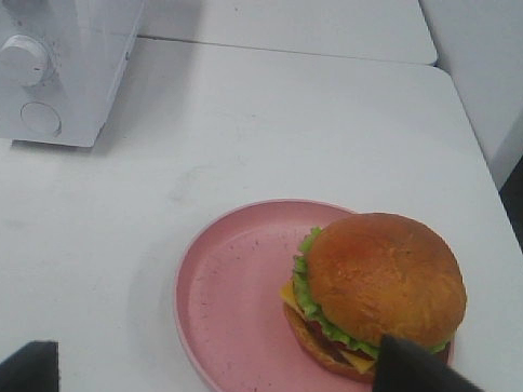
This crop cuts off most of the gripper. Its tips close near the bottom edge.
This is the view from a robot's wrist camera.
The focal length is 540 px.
- Which side would I find the burger at [377, 288] on relative to my fingers, left or right?
- right
- Would the gripper have to move left or right to meet the round pink plate at [227, 314]?
- right
- How far to go forward till I'm level with the burger at [377, 288]?
- approx. 7.6 inches
- Tell me how much farther the gripper must advance to line up with the round pink plate at [227, 314].
- approx. 10.4 inches
